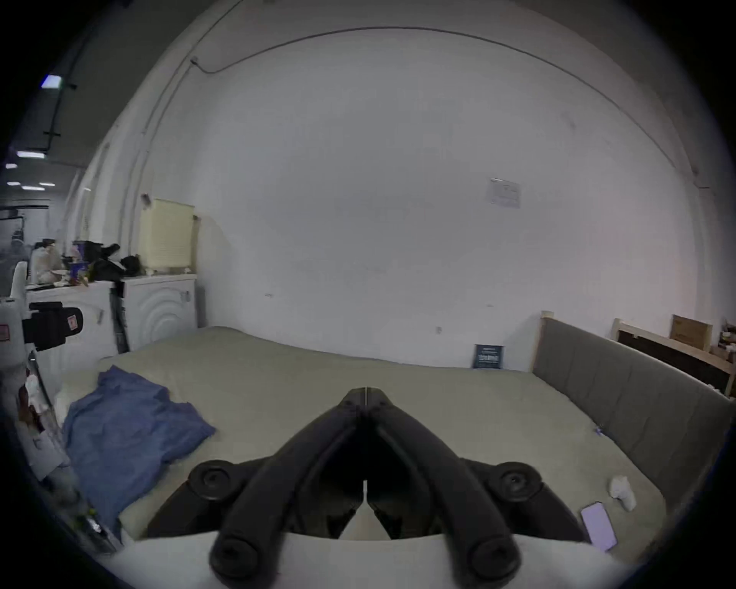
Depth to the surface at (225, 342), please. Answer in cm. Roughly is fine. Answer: ~103 centimetres
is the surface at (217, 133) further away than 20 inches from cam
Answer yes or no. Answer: Yes
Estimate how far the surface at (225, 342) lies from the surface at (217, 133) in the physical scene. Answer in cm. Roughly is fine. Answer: ~167 centimetres
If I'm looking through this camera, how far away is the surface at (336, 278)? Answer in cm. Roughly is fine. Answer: ~114 centimetres
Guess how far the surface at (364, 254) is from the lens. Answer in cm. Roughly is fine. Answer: ~111 centimetres
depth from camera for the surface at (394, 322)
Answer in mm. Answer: ~1116 millimetres
